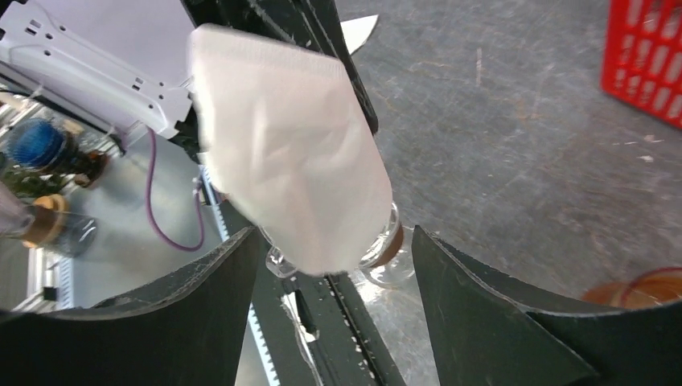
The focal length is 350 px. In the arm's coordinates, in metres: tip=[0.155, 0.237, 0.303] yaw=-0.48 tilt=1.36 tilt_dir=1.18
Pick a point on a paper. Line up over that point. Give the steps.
Paper: pixel (289, 157)
Spot straight below the gripper: (340, 238)
Offset right in the picture ~ -0.002 m
Offset up in the picture ~ 0.019 m
Picture right, in the arm's axes = (cos(yaw), sin(yaw)) = (cos(-0.48), sin(-0.48)) = (0.887, -0.462)
Picture up, in the arm's axes = (-sin(yaw), cos(yaw)) = (0.462, 0.887)
Move = offset right * picture right + offset up * picture up = -0.002 * (0.887, -0.462) + 0.019 * (0.462, 0.887) = (0.007, 0.018) m
Target = tip + move = (0.155, 0.237) + (0.007, 0.018) = (0.162, 0.255) m
Distance to move = sqrt(0.007**2 + 0.018**2) = 0.019 m
Already lined up (within 0.02 m)? 0.019 < 0.02, so yes
